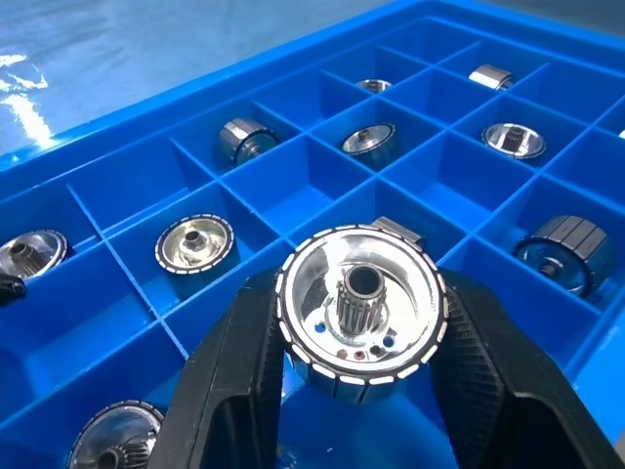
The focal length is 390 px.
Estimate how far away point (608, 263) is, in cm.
15.8
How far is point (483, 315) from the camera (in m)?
0.07
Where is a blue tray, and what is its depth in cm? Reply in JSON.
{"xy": [101, 334], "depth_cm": 17.2}
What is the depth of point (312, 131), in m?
0.21
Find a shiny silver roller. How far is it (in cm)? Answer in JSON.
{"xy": [361, 305], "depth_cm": 7.6}
